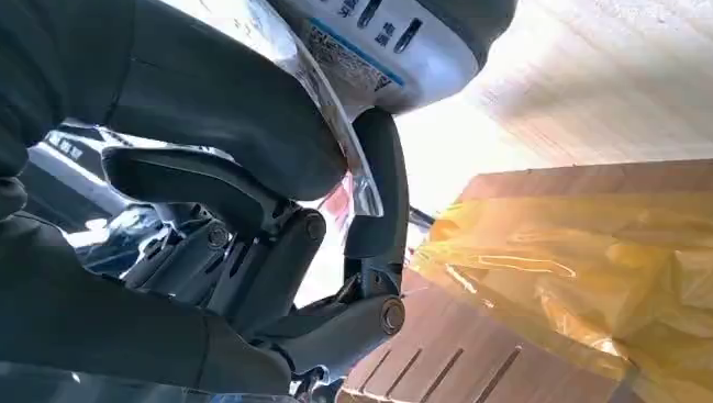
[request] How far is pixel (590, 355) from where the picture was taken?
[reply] about 11.0 cm
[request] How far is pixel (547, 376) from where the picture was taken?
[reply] about 11.7 cm
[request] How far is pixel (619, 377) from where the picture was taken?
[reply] about 10.0 cm
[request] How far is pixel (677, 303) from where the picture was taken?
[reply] about 10.4 cm
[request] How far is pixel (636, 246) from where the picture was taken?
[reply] about 11.7 cm
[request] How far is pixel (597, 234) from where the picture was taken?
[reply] about 13.2 cm
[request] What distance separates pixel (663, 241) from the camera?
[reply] about 11.1 cm
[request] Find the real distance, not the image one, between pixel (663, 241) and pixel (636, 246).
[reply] about 0.7 cm
